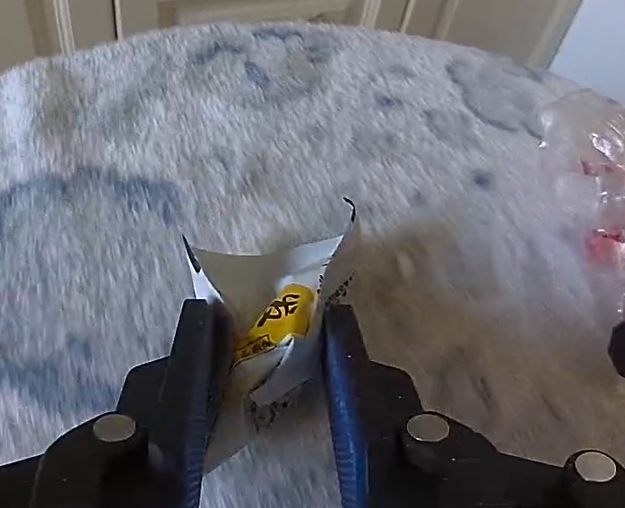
Operator: So how far away from us is pixel [115, 103] in this picture? [cm] Number only.
Robot: 16.7
Operator: Distance of pixel [536, 452] from the lens? [cm] Number only.
Robot: 13.0
Operator: Guess how far pixel [180, 98] is from the lens. [cm] Number only.
Robot: 17.2
Operator: Judging from the image, how far is pixel [180, 98] from pixel [300, 36]? [cm] Number only.
Robot: 5.6
